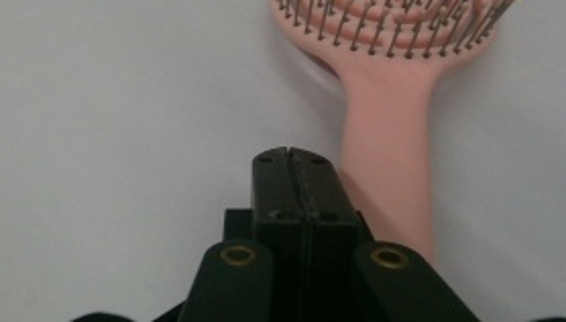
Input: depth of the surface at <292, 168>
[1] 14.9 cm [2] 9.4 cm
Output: 2
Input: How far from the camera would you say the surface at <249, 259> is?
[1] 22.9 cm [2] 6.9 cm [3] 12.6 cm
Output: 2
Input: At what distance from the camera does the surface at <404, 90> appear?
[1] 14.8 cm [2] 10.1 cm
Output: 2
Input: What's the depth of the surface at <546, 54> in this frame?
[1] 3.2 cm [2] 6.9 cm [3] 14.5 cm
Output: 3
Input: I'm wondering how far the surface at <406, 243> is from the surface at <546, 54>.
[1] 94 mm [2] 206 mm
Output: 1
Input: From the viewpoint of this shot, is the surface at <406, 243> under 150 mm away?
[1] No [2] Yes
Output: 2
